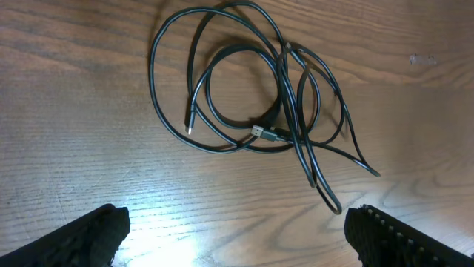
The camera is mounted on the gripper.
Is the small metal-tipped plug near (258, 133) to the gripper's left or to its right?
Right.

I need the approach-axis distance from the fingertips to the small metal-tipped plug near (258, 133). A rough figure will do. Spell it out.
Seven inches.

